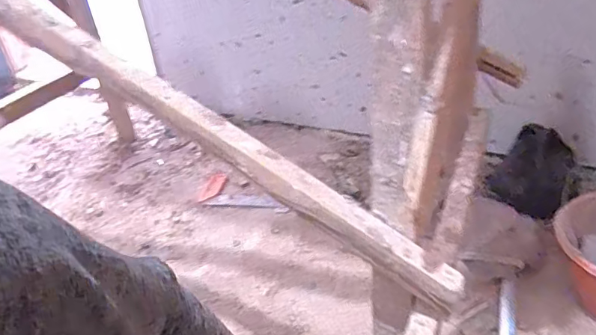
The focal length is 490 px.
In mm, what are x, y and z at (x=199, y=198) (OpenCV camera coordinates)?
(-262, 83, 1295)

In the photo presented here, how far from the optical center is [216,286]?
101.1cm

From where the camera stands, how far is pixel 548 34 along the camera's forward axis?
1.117m

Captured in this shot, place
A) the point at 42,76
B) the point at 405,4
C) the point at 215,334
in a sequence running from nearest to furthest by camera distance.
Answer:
the point at 215,334 < the point at 405,4 < the point at 42,76

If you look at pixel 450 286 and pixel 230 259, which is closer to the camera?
pixel 450 286

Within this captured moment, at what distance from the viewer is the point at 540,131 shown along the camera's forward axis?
112.1 centimetres

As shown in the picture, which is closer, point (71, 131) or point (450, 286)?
point (450, 286)

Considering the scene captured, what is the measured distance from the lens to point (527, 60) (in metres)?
1.153

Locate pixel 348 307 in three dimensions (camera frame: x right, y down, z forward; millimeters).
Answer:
(101, 282, 979)

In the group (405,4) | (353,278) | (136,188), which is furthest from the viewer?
(136,188)

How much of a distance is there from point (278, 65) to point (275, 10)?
170 mm

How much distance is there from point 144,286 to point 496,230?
0.771 meters

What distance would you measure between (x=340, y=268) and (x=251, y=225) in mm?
243

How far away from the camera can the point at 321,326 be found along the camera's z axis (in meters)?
0.953

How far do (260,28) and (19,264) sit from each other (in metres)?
1.298

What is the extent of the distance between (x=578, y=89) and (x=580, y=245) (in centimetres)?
39.5

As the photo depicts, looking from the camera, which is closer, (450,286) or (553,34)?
(450,286)

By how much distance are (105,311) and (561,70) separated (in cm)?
118.7

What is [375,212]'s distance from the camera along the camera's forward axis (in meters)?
0.606

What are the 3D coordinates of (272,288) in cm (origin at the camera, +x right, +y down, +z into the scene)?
(-5.4, 25.3, 101.9)

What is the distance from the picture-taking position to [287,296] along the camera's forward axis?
39.58 inches

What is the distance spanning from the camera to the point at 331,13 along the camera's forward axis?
1.234 metres

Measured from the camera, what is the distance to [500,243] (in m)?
0.904
